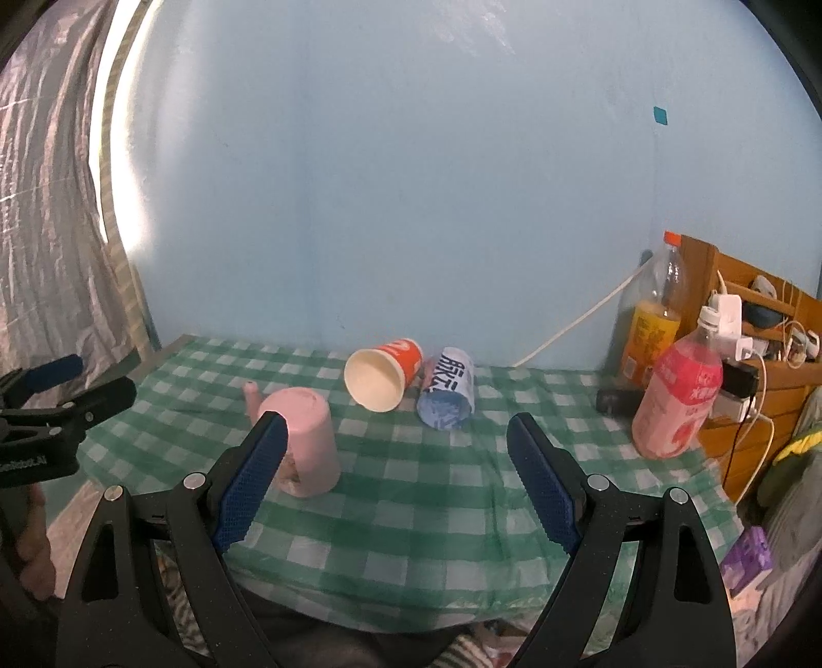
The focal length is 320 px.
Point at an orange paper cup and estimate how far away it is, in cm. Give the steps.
Position in the image: (378, 374)
Edge pixels: (353, 353), (408, 385)
Size in pixels = sqrt((408 - 353)^2 + (385 - 353)^2) = 64 px
Actual size: about 8.4 cm
Distance from the camera = focal length * actual size / size in pixels = 320 * 8.4 / 64 = 42.0 cm
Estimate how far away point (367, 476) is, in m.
0.317
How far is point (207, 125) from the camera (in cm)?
42.2
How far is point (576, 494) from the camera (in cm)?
6.5
